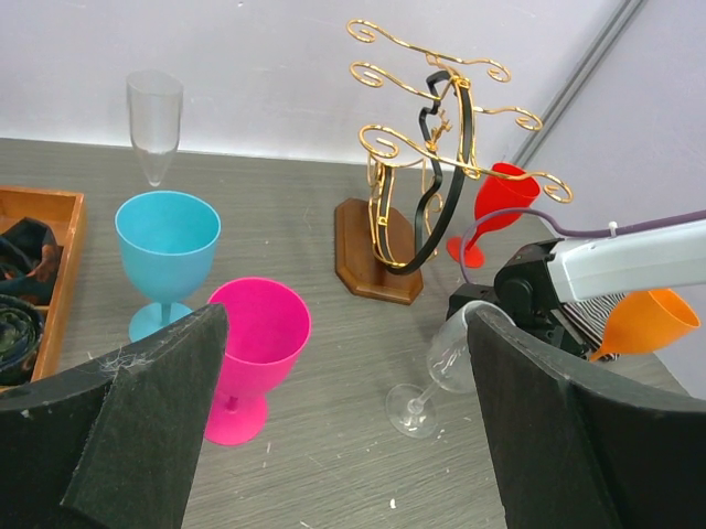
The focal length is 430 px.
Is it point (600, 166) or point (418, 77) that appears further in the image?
point (600, 166)

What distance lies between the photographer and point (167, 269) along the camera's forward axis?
360 mm

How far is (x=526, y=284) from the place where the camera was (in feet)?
1.43

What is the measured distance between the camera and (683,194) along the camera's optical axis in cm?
75.6

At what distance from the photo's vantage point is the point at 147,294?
1.292 feet

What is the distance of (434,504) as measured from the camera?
44.8 cm

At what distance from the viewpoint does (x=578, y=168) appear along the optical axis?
36.55 inches

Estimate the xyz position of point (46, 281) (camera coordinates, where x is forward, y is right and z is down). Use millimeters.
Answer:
(407, -292, 14)

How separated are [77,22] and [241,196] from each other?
0.987 ft

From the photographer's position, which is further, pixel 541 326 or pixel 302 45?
pixel 302 45

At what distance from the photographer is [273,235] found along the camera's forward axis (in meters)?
0.65

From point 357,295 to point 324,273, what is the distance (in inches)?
2.27

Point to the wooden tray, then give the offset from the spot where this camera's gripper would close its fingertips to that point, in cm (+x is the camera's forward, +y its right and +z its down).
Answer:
(40, 195), offset (34.9, -36.3, -10.0)

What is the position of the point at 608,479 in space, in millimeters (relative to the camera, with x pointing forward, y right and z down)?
(69, 41, 35)

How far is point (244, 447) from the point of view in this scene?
1.395 ft

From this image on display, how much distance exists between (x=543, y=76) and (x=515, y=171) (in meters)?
0.35

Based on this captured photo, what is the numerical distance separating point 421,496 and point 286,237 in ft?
1.27

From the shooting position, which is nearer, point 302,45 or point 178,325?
point 178,325
